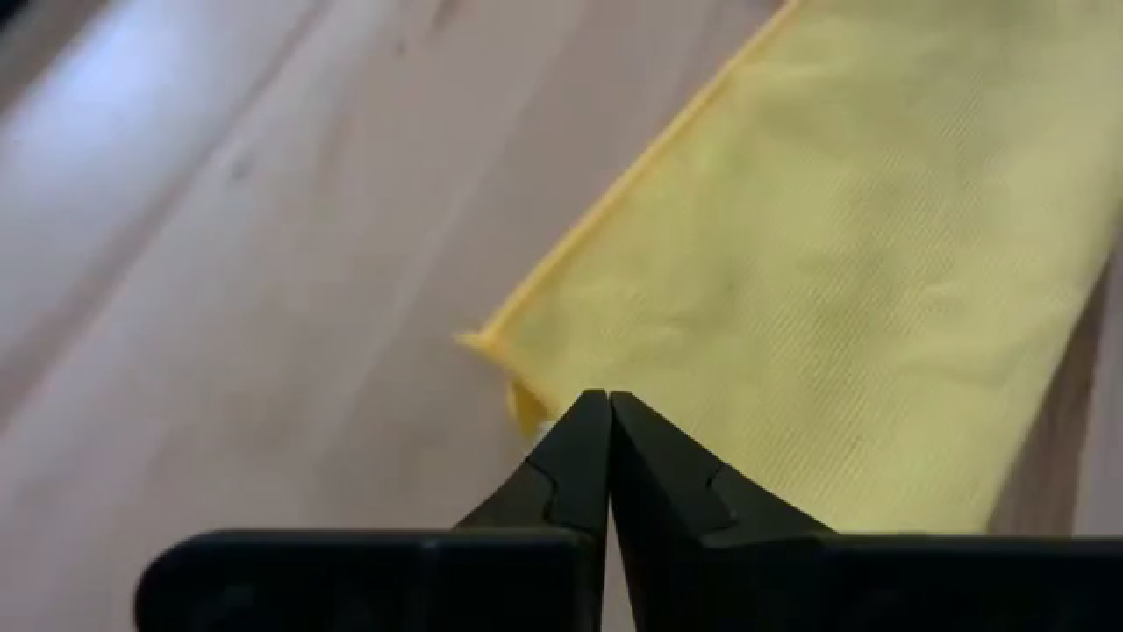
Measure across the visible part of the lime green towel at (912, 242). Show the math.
True size ≈ 15.4 cm
Opposite edges: (648, 151), (1083, 301)
Apparent size = √((1083 - 648)² + (301 - 151)²) = 460 px
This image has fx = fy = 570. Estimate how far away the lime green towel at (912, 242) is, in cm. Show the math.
Depth = focal length · true size / apparent size = 570 · 15.4 / 460 = 19.1 cm
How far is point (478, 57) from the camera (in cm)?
22.0
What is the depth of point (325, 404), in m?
0.176
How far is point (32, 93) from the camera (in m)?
0.200
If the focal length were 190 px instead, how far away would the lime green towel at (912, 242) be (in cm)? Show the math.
Depth = focal length · true size / apparent size = 190 · 15.4 / 460 = 6.4 cm
